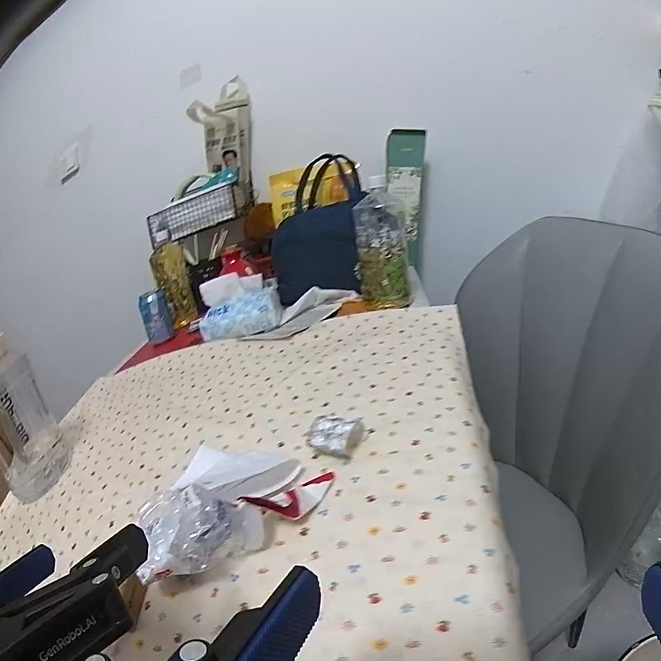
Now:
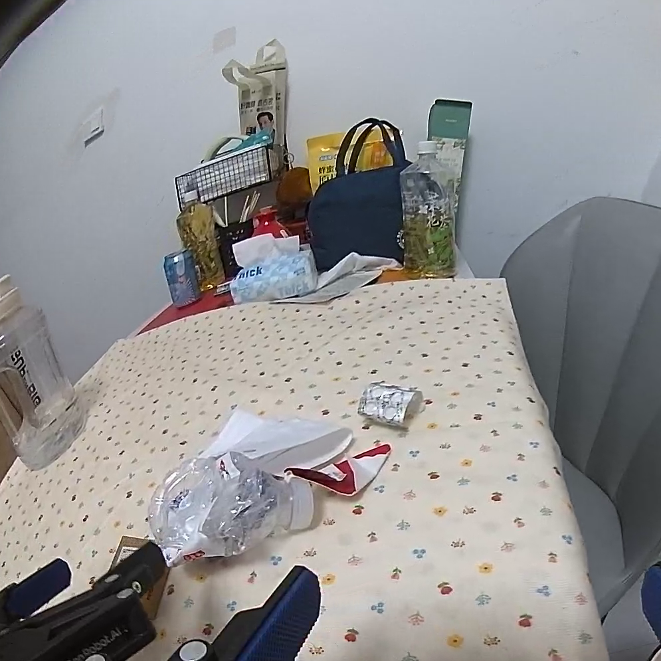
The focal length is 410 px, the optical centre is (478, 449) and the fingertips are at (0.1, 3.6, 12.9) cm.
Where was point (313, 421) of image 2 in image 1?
[268, 453]
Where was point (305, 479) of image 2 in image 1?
[257, 506]
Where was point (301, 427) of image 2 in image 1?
[257, 459]
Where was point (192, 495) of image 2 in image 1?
[163, 522]
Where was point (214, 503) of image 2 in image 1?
[179, 529]
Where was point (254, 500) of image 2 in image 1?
[213, 525]
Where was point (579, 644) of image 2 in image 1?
[494, 647]
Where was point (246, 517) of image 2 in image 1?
[207, 539]
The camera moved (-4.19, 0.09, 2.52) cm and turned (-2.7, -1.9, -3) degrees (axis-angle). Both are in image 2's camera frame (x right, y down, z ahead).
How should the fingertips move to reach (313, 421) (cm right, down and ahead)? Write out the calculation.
Same point in image 1: (268, 453)
Lens distortion: too large to triangulate
Depth ~ 30.6 cm
Right of the camera ~ -13.1 cm
Down from the camera ~ -2.2 cm
Offset = (right, down, depth) - fingertips = (-13.1, -2.2, 30.6) - (0.1, 3.6, 12.9) = (-13.2, -5.8, 17.7) cm
Would closing now pinch that exact spot? no
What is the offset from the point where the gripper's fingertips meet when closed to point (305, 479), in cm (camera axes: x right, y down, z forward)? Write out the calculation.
Same point in image 1: (257, 506)
Lens distortion: too large to triangulate
Depth ~ 23.4 cm
Right of the camera ~ -10.5 cm
Down from the camera ~ 1.8 cm
Offset = (right, down, depth) - fingertips = (-10.5, 1.8, 23.4) - (0.1, 3.6, 12.9) = (-10.6, -1.8, 10.5) cm
Would closing now pinch that exact spot? no
